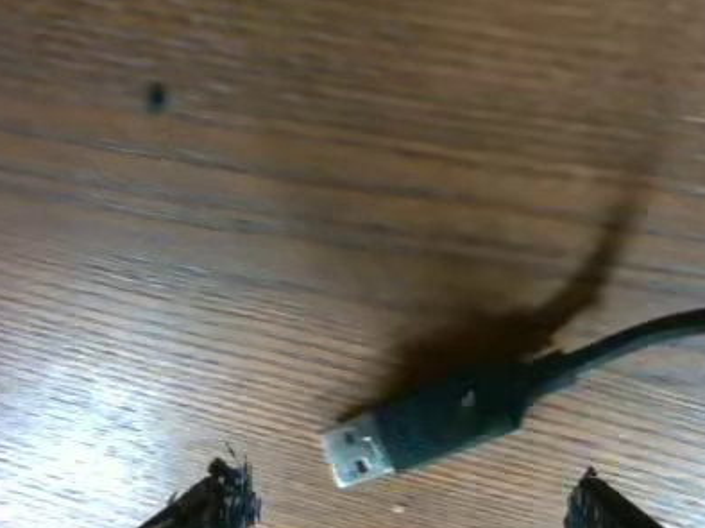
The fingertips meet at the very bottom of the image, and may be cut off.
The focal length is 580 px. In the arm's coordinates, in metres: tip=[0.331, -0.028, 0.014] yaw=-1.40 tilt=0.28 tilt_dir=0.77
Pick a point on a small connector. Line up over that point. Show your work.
Small connector: pixel (464, 408)
Spot straight below the gripper: (426, 466)
Error right in the picture ≈ 0.007 m
Error up in the picture ≈ 0.012 m
Picture right, in the arm's axes = (cos(yaw), sin(yaw)) = (cos(-1.40), sin(-1.40)) = (0.170, -0.985)
Picture up, in the arm's axes = (-sin(yaw), cos(yaw)) = (0.985, 0.170)
Move = error right × picture right + error up × picture up = 0.007 × (0.170, -0.985) + 0.012 × (0.985, 0.170) = (0.013, -0.005) m
New position = tip + move = (0.331, -0.028) + (0.013, -0.005) = (0.344, -0.033) m
Distance to move = √(0.013² + (-0.005)²) = 0.014 m
Lined up before moving (within 0.02 m)? 0.014 < 0.02, so yes
